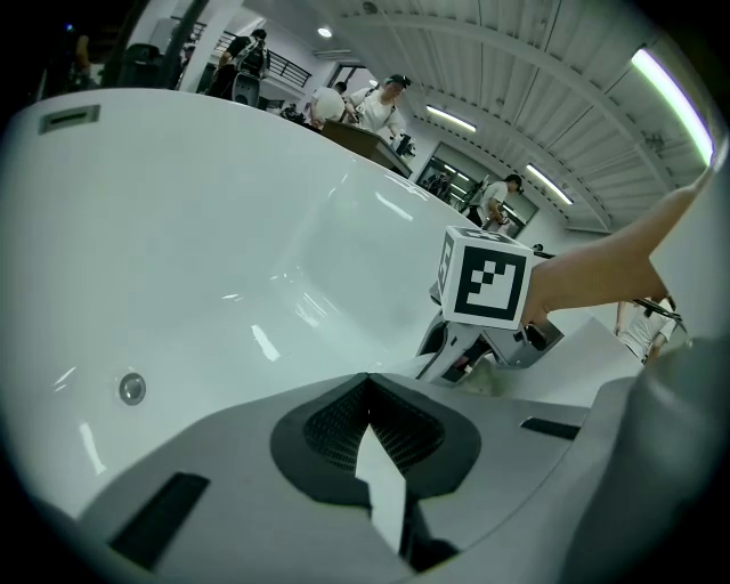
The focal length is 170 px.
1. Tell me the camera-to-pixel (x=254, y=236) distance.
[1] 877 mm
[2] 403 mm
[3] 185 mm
2
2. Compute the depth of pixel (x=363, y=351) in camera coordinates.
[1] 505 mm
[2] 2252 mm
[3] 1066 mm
1
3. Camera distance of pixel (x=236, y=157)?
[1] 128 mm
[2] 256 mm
2
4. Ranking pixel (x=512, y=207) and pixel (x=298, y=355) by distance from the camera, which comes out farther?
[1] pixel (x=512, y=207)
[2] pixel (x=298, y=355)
1
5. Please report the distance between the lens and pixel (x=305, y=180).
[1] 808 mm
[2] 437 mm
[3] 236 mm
2
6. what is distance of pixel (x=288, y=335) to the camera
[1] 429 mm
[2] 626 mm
1
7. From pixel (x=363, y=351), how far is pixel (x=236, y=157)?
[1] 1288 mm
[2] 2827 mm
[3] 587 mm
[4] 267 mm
3
